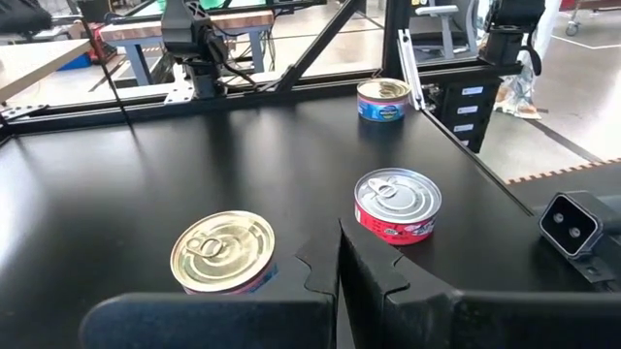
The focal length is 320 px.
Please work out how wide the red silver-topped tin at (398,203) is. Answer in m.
0.082 meters.
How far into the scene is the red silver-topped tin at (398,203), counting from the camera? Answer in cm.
31.1 centimeters.
